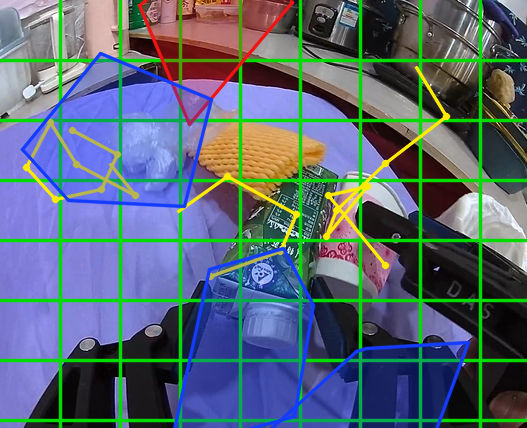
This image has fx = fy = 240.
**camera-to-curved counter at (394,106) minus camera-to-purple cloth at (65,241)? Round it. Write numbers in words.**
twenty-two centimetres

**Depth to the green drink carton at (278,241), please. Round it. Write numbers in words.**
twelve centimetres

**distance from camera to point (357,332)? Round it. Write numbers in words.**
seven centimetres

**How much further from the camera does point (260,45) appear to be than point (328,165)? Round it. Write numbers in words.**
twenty centimetres

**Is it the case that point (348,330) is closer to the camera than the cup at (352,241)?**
yes

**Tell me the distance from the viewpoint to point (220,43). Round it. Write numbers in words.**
forty-two centimetres

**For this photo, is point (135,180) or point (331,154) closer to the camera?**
point (135,180)

